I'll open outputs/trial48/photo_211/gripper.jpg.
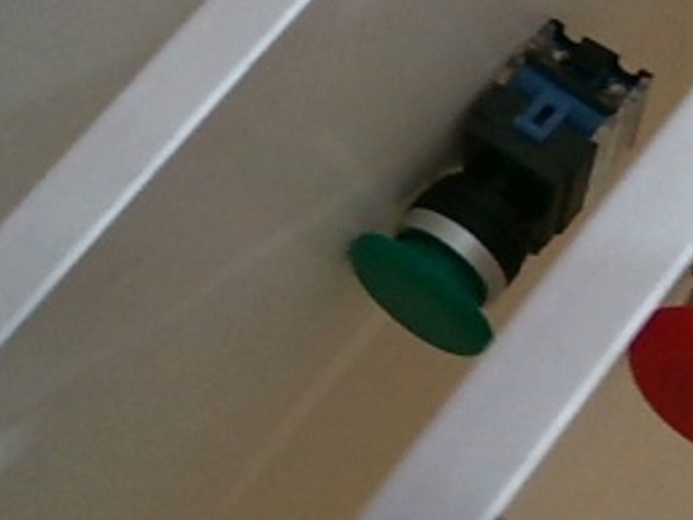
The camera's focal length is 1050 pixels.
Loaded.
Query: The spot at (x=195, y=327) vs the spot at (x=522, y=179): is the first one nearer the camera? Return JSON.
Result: {"answer": true}
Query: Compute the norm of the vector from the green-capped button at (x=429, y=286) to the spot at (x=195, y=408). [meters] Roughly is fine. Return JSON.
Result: {"answer_m": 0.06}
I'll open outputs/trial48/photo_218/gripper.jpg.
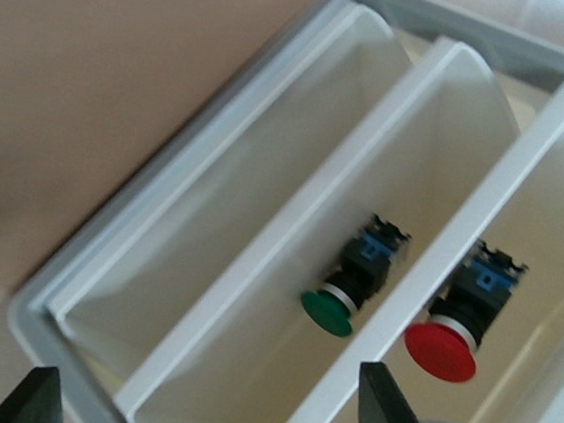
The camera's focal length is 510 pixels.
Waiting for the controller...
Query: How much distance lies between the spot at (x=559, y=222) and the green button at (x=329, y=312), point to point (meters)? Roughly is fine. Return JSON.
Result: {"answer_m": 0.15}
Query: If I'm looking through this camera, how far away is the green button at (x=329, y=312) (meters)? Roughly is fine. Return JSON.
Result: {"answer_m": 0.32}
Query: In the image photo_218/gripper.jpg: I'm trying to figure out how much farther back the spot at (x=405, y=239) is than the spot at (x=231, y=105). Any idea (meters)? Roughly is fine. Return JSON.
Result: {"answer_m": 0.07}
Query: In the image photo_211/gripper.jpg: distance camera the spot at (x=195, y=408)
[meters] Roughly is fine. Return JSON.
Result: {"answer_m": 0.21}
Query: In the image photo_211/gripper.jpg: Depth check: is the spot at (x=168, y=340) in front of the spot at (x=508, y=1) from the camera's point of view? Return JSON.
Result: {"answer": true}
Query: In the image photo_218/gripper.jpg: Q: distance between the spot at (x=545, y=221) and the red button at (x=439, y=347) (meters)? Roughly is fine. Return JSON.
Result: {"answer_m": 0.11}
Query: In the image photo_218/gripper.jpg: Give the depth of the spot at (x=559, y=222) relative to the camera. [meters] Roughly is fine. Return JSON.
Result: {"answer_m": 0.33}
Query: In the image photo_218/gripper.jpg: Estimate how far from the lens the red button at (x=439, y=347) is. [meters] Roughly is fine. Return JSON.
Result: {"answer_m": 0.29}
